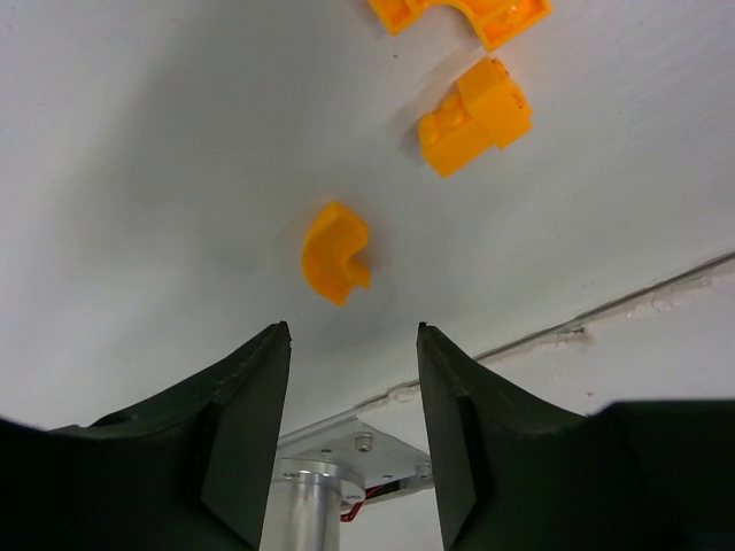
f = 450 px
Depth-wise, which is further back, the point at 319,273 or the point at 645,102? The point at 319,273, by depth.
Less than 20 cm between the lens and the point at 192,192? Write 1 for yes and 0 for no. 1
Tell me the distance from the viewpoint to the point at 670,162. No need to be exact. Roughly 14 cm from the viewpoint.
